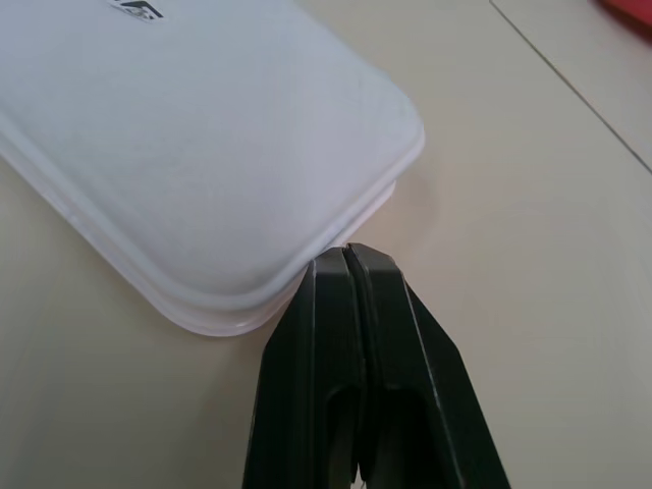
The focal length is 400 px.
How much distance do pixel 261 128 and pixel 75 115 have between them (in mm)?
43

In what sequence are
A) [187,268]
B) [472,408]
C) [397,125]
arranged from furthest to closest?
1. [397,125]
2. [187,268]
3. [472,408]

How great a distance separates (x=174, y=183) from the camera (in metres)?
0.09

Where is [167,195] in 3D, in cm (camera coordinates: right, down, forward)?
(-3.4, -1.1, 8.8)

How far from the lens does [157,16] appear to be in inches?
4.51

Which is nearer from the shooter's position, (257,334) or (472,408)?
(472,408)

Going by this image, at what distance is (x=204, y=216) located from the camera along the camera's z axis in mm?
88

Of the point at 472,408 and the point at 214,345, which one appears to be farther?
the point at 214,345

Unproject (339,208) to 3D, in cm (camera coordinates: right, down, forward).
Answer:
(0.5, -0.9, 10.0)

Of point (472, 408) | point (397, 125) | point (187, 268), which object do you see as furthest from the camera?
point (397, 125)

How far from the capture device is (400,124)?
11.7 centimetres

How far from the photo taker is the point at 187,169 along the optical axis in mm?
92

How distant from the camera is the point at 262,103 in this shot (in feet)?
0.35

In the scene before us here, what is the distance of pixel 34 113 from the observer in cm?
9.3

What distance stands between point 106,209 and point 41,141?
0.079ft

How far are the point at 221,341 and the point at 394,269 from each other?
0.145 feet

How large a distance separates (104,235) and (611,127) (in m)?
0.23

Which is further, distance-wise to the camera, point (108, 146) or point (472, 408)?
point (108, 146)

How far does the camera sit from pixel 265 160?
0.10 metres

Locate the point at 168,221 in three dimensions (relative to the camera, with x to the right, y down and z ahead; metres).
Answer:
(-0.033, -0.005, 0.086)

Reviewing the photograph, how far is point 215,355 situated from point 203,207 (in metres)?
0.03

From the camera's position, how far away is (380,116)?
0.12 metres
